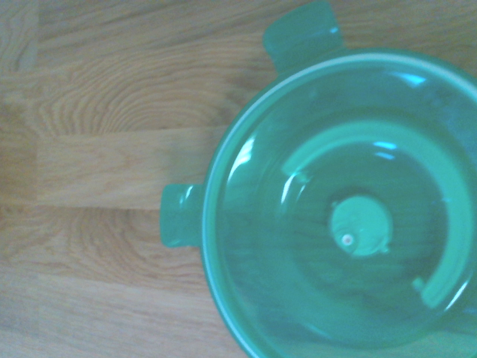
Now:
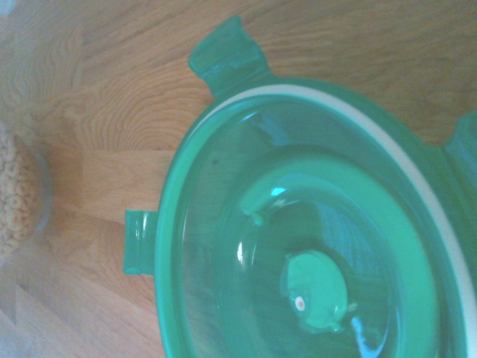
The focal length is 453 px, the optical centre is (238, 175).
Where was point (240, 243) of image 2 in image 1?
[279, 202]
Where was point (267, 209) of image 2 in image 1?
[310, 167]
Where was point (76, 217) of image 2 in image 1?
[27, 210]
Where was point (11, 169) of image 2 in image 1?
out of view
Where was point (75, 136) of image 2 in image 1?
[24, 123]
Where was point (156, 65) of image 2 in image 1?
[158, 47]
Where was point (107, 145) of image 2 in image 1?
[81, 129]
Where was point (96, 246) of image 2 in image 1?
[63, 237]
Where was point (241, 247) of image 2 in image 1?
[281, 205]
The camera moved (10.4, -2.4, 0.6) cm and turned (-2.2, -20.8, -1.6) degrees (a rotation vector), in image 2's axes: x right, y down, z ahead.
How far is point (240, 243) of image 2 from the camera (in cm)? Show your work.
Same point in image 1: (279, 202)
Lens distortion: small
Without the rotation = (279, 202) rotated by (2.2, 20.8, 1.6) degrees = (458, 190)
Disparity in x = 458 − 240 = 218 px
Pixels from centre = 458 − 238 = 220 px
Depth = (focal length × move right − pixels from centre × move ahead) ÷ disparity = (453 × 10.4 − 220 × 0.6) ÷ 218 = (4711.2 − 132) ÷ 218 = 4579.2 ÷ 218 = 21.0 cm
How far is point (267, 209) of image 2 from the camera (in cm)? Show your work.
Same point in image 1: (310, 167)
Lens distortion: small
Without the rotation = (310, 167) rotated by (2.2, 20.8, 1.6) degrees = (499, 152)
Disparity in x = 499 − 267 = 232 px
Pixels from centre = 499 − 238 = 261 px
Depth = (focal length × move right − pixels from centre × move ahead) ÷ disparity = (453 × 10.4 − 261 × 0.6) ÷ 232 = (4711.2 − 156.6) ÷ 232 = 4554.6 ÷ 232 = 19.6 cm
